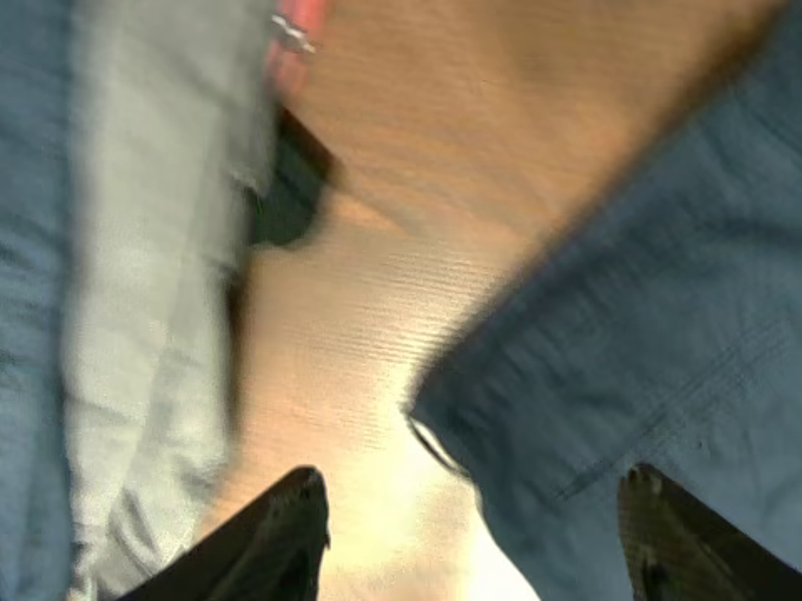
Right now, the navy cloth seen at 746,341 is 203 mm from the gripper tips.
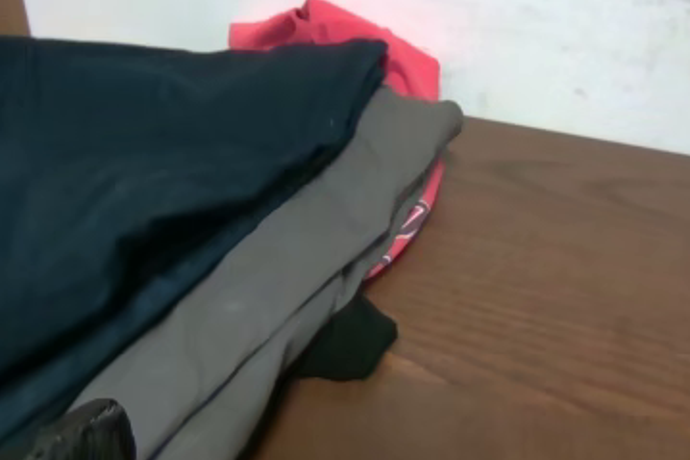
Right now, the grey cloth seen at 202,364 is 199 mm from the gripper tips.
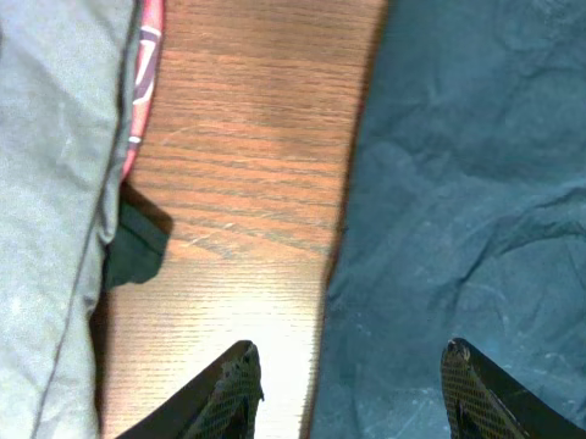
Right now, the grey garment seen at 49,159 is 225 mm from the gripper tips.
